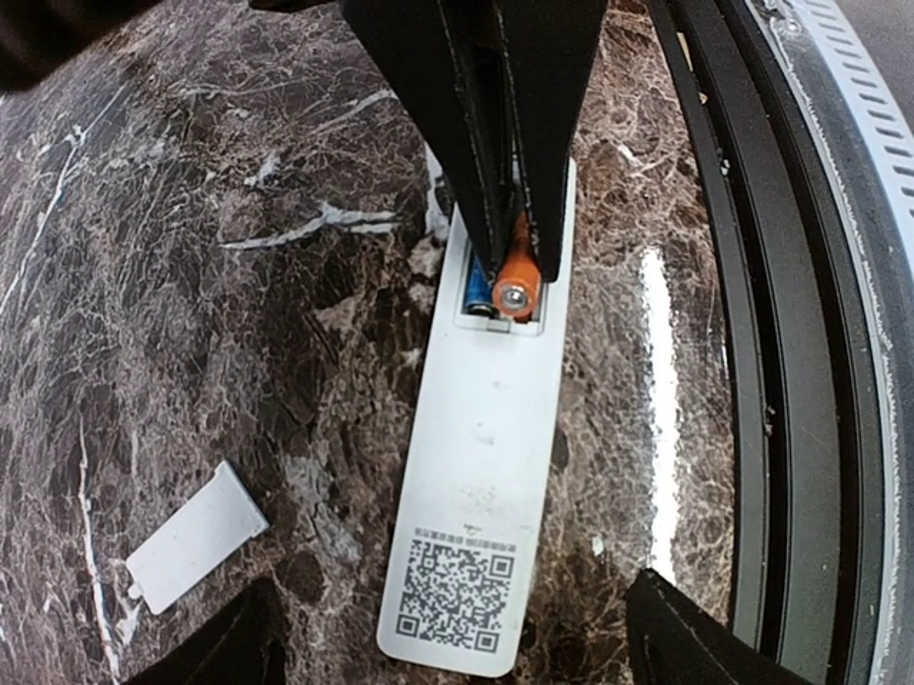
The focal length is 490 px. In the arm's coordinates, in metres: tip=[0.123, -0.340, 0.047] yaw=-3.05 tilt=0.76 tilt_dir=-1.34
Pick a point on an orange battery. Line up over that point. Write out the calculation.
Orange battery: pixel (516, 293)
Spot straight below the gripper: (465, 591)
Error right in the picture ≈ 0.015 m
Error up in the picture ≈ 0.068 m
Picture right, in the arm's axes = (cos(yaw), sin(yaw)) = (cos(-3.05), sin(-3.05)) = (-0.996, -0.091)
Picture up, in the arm's axes = (-sin(yaw), cos(yaw)) = (0.091, -0.996)
Move = error right × picture right + error up × picture up = 0.015 × (-0.996, -0.091) + 0.068 × (0.091, -0.996) = (-0.009, -0.069) m
Goal = tip + move = (0.123, -0.340) + (-0.009, -0.069) = (0.114, -0.409) m
Length of the move = √((-0.009)² + (-0.069)²) = 0.070 m
Lined up to begin with (within 0.02 m)? 0.070 ≥ 0.02, so no
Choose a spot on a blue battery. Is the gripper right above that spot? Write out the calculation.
Blue battery: pixel (477, 296)
Spot straight below the gripper: (465, 591)
Error right in the picture ≈ 0.005 m
Error up in the picture ≈ 0.075 m
Picture right, in the arm's axes = (cos(yaw), sin(yaw)) = (cos(-3.05), sin(-3.05)) = (-0.996, -0.091)
Picture up, in the arm's axes = (-sin(yaw), cos(yaw)) = (0.091, -0.996)
Move = error right × picture right + error up × picture up = 0.005 × (-0.996, -0.091) + 0.075 × (0.091, -0.996) = (0.002, -0.075) m
Goal = tip + move = (0.123, -0.340) + (0.002, -0.075) = (0.125, -0.415) m
Length of the move = √(0.002² + (-0.075)²) = 0.075 m
Lined up (within 0.02 m)? 0.075 ≥ 0.02, so no
